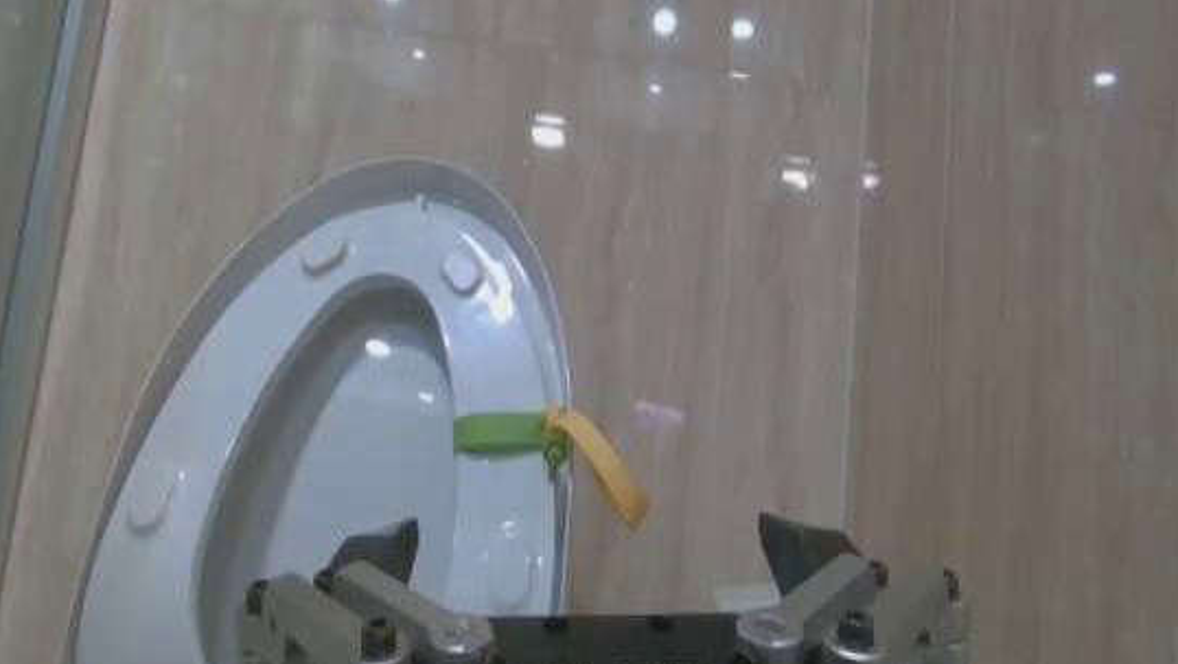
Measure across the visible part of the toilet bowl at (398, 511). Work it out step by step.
True size ≈ 35.8 cm
Edges: (111, 482), (566, 528)
Size in pixels = √((566 - 111)² + (528 - 482)²) = 457 px
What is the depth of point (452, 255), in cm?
61.6
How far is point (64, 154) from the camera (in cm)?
98.9
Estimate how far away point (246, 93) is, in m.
1.029
